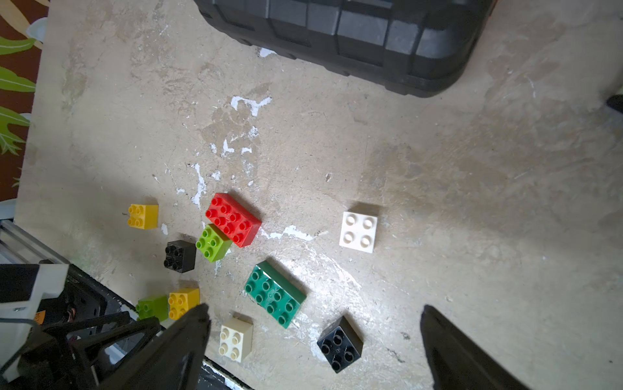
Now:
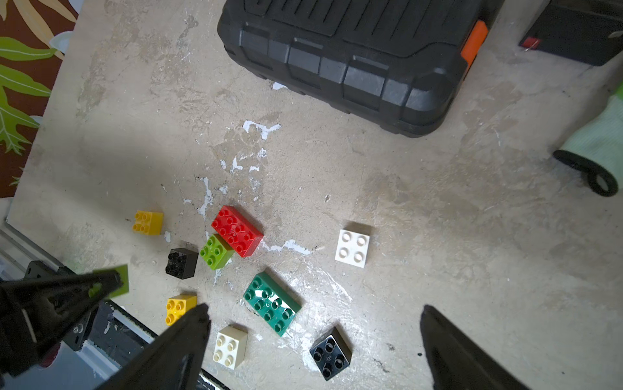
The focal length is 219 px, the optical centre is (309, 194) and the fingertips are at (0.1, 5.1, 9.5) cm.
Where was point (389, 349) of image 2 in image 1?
[404, 338]
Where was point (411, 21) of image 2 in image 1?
out of view
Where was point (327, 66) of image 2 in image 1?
[315, 14]
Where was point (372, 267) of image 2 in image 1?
[382, 251]
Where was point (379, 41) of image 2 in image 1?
out of view
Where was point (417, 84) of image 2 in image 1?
[430, 23]
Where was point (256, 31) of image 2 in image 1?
out of view
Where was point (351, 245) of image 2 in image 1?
[357, 228]
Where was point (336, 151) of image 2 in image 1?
[336, 122]
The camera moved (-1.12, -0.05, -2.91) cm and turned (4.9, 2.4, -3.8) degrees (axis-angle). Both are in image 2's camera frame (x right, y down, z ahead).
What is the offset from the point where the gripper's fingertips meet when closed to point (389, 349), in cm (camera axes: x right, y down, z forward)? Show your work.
Match in image 1: (404, 338)
Lens distortion: small
Corrected for the turn = (404, 338) rotated by (-4.9, -2.4, 3.8) degrees = (388, 370)
Parallax in y = 370 - 349 = 21 px
Pixels from centre = 370 - 194 = 176 px
Depth = (focal length * move down - pixels from centre * move ahead) / parallax = (219 * (-0.05) - 176 * (-2.91)) / 21 = (-10.95 - (-512.16)) / 21 = 501.21 / 21 = 23.9 cm
Right of the camera ~ 8.7 cm
Down from the camera ~ 15.8 cm
Offset = (right, down, depth) - fingertips = (8.7, 15.8, 23.9) - (0.1, 5.1, 9.5) = (8.6, 10.7, 14.4) cm
Is that point where the fingertips would close? no
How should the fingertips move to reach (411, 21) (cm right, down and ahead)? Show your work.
Match in image 1: out of view, so can't triangulate
Depth by eye ~ 18.7 cm
Right of the camera ~ 8.7 cm
Down from the camera ~ -13.7 cm
Offset = (right, down, depth) - fingertips = (8.7, -13.7, 18.7) - (0.1, 5.1, 9.5) = (8.6, -18.8, 9.2) cm
Is that point where the fingertips would close? no
